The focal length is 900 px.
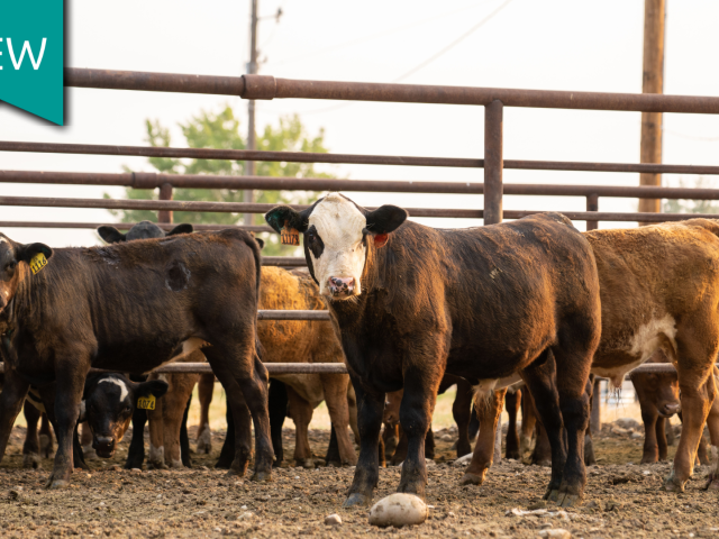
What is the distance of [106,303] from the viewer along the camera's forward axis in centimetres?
592

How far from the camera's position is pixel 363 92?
5.75 metres

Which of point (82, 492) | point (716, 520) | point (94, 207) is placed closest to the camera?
point (716, 520)

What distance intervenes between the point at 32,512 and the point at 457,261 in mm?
2501

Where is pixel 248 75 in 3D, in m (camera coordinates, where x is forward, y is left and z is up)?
(5.60, 0.69, 1.21)

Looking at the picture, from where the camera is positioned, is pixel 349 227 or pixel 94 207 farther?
pixel 94 207

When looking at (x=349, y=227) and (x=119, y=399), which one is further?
(x=119, y=399)

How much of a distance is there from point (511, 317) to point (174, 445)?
3807mm

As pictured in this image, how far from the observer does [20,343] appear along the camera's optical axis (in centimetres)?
572

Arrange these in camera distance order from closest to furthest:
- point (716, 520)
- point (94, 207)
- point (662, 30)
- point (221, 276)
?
point (716, 520) → point (221, 276) → point (94, 207) → point (662, 30)

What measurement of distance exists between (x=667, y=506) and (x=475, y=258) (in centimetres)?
157

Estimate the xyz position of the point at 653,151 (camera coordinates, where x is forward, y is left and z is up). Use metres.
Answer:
(11.51, -3.75, 1.51)

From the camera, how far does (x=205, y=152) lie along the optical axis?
658cm

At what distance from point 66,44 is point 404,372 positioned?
3824 millimetres

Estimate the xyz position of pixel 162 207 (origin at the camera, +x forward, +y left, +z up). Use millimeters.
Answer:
(6910, 1524, 482)

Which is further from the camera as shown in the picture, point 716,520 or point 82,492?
point 82,492

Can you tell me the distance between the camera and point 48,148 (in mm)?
6205

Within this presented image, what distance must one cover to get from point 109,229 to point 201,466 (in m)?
2.20

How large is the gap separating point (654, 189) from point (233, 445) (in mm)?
4254

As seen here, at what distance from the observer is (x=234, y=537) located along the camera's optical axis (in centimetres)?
366

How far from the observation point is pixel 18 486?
5.38 metres

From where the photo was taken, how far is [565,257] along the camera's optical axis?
5.00m

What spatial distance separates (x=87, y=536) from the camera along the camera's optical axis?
12.4 ft
